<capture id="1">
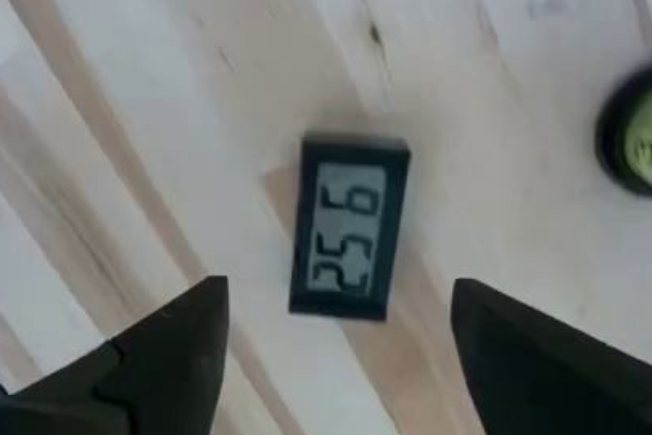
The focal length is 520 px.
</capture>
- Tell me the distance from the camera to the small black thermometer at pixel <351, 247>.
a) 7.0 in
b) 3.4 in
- a)
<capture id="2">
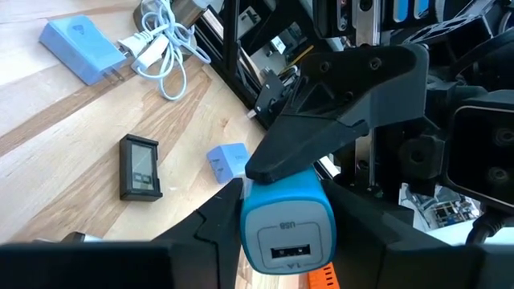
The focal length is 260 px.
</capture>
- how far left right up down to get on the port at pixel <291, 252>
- right 0.0 in and down 0.2 in
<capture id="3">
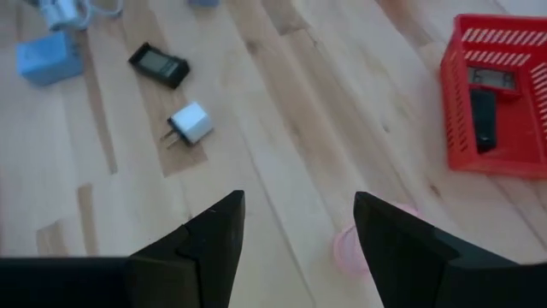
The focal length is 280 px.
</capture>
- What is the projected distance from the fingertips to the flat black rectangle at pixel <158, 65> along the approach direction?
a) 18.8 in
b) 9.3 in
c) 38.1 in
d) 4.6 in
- b)
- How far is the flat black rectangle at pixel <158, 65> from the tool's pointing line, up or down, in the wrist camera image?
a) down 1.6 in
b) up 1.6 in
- b)
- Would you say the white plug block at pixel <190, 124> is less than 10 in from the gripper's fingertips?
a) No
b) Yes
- b)
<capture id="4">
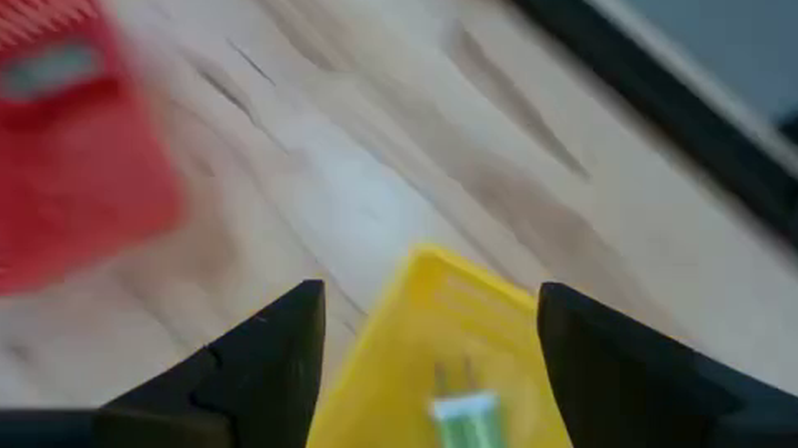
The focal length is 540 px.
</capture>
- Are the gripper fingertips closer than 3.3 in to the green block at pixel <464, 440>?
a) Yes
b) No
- b)
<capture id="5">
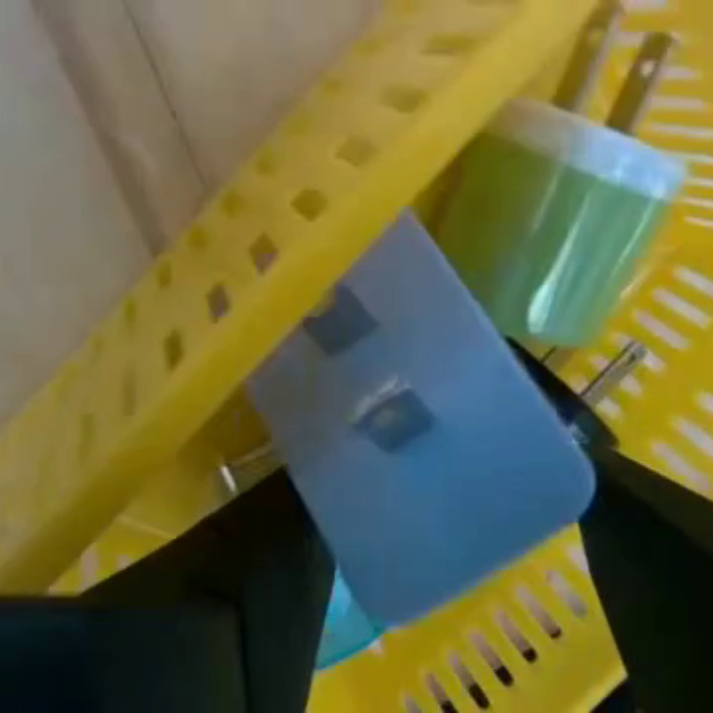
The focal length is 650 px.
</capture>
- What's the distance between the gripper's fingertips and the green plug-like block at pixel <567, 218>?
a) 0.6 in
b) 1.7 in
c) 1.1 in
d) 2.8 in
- b)
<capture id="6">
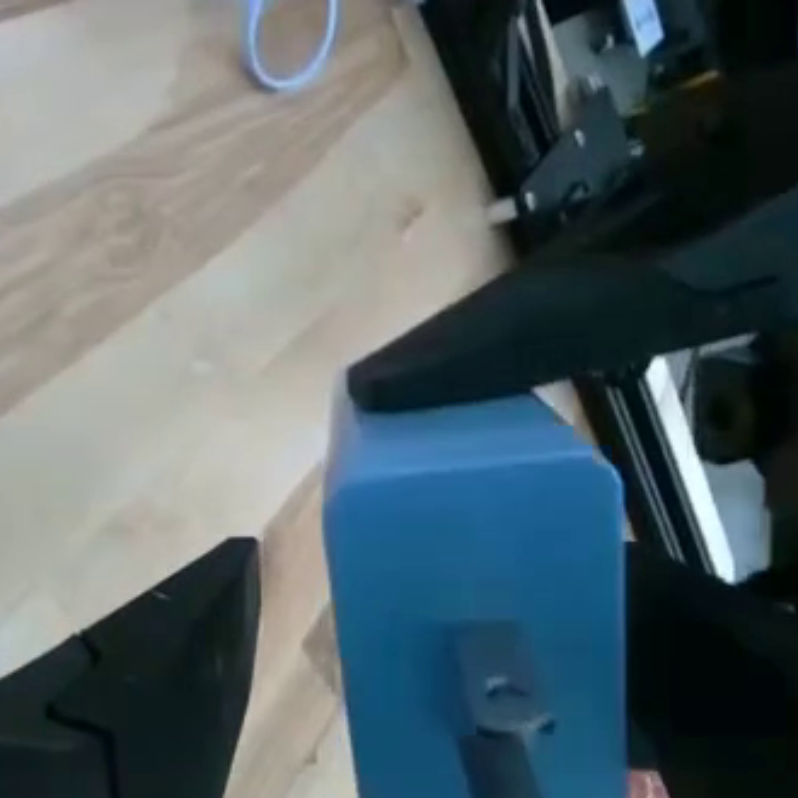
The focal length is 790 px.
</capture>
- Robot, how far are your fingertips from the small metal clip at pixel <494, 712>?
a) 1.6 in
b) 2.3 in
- a)
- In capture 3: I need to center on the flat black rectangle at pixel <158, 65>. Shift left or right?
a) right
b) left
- b)
